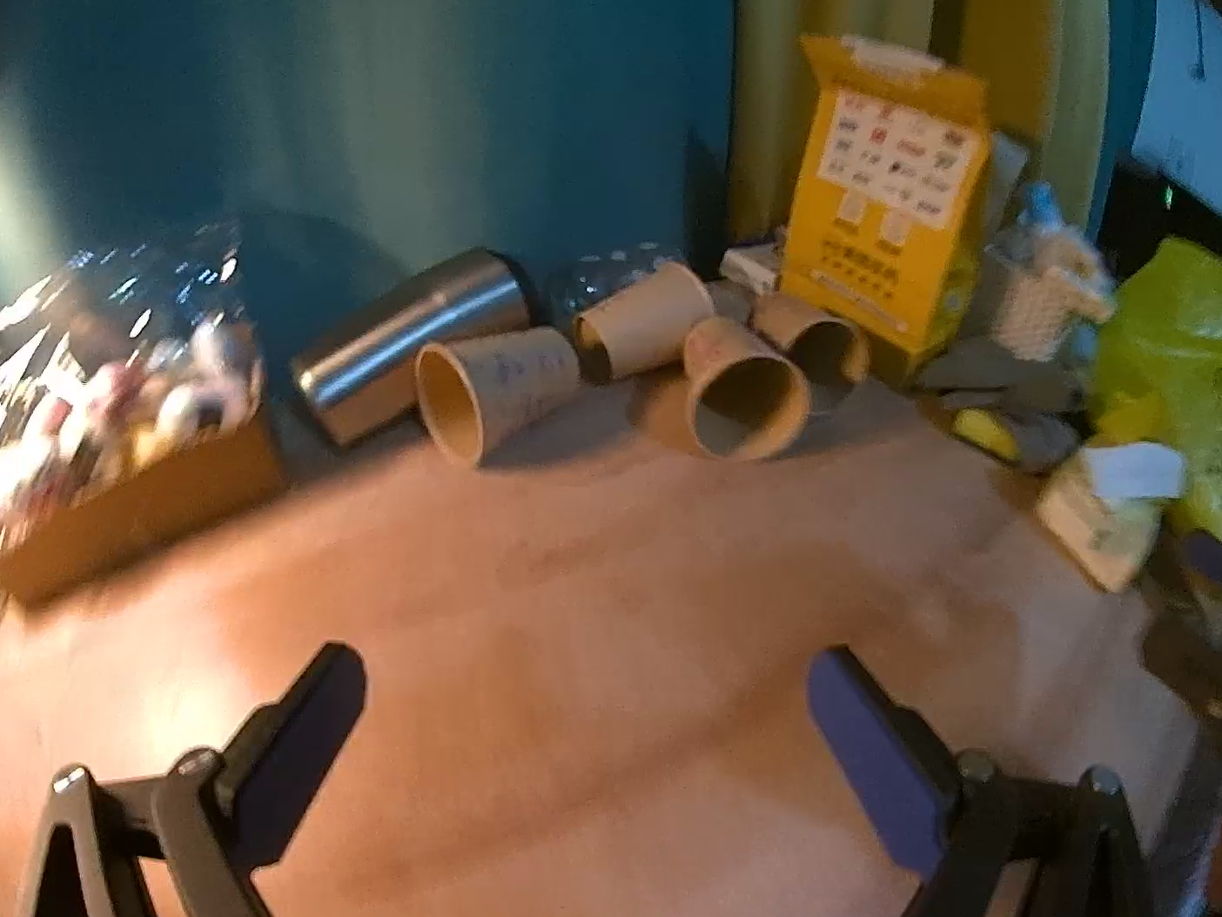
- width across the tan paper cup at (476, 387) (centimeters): 6
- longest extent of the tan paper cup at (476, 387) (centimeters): 10
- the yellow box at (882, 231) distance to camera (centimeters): 31
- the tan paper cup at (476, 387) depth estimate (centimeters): 27
